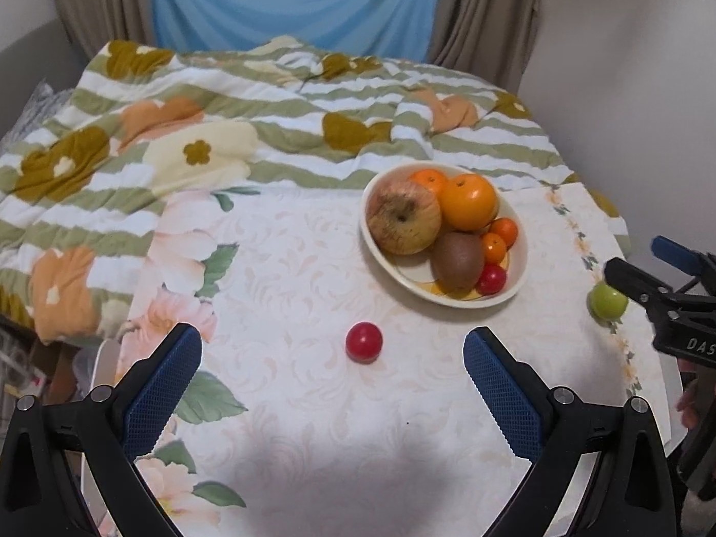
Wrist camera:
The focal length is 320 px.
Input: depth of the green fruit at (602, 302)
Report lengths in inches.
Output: Roughly 10.4 in.
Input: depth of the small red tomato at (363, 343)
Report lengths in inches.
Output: Roughly 9.6 in.
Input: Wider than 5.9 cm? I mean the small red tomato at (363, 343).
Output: No
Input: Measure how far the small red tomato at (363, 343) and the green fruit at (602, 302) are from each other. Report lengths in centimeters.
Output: ~29.3 cm
